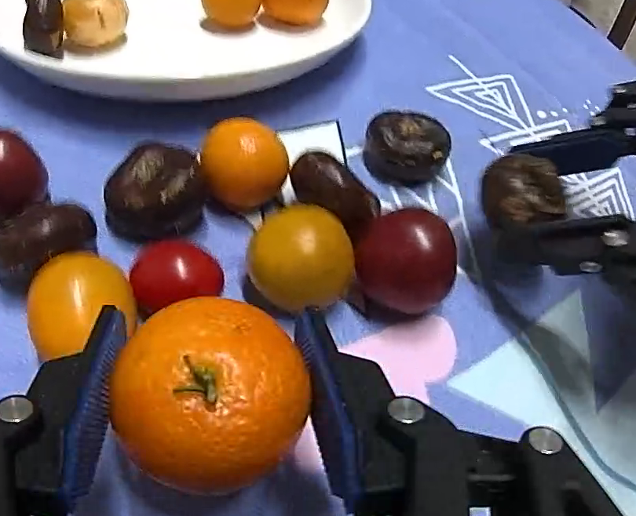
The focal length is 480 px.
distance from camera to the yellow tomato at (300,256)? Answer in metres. 0.155 metres
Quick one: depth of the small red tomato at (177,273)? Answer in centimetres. 14.9 centimetres
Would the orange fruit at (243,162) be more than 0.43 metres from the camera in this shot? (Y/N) N
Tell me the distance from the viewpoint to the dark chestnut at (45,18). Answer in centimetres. 19.9 centimetres
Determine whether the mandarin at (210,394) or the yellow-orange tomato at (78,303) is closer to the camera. The mandarin
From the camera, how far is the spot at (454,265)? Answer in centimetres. 16.9 centimetres
